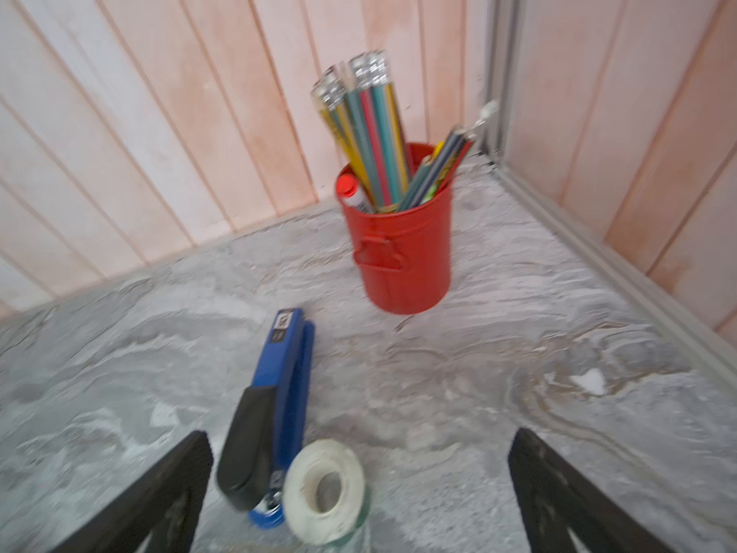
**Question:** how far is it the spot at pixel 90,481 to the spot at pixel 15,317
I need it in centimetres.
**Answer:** 34.4

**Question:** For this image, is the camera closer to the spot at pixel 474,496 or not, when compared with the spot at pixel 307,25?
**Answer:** Yep.

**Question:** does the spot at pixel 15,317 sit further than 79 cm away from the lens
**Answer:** Nope.

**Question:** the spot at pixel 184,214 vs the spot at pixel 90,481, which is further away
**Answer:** spot at pixel 184,214

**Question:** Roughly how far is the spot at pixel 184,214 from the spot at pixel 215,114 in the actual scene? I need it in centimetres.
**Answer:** 14.4

